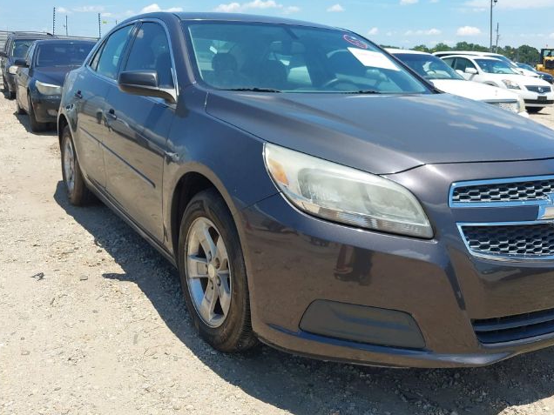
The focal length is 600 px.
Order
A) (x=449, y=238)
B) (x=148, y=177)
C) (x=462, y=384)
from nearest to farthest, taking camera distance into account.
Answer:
(x=449, y=238) → (x=462, y=384) → (x=148, y=177)

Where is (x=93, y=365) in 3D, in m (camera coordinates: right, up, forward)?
(-0.87, -0.75, 2.92)

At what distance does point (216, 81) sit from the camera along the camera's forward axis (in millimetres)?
3293

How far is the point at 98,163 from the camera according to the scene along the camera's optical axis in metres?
4.59

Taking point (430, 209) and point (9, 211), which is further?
point (9, 211)

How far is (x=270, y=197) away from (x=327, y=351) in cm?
65

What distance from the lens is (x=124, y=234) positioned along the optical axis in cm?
486

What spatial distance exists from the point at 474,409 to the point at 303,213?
1155 millimetres

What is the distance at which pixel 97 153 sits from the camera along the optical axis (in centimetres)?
456

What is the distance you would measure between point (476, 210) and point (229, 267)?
1.09 m

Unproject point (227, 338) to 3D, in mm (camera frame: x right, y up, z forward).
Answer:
(-226, -602, 2814)

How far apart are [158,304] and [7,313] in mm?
828

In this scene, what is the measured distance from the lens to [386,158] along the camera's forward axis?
237 cm

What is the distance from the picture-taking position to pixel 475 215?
2.27 meters

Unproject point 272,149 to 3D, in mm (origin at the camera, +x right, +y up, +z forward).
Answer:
(-20, 244, 2521)

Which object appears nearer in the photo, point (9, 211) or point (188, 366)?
point (188, 366)

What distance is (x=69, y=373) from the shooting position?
2.85 m

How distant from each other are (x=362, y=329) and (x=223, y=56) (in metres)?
1.88

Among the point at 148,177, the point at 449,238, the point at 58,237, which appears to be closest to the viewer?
the point at 449,238

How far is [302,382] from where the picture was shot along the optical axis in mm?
2780

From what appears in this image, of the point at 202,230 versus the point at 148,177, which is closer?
the point at 202,230

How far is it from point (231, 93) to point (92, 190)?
2343mm

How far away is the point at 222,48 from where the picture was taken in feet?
11.6
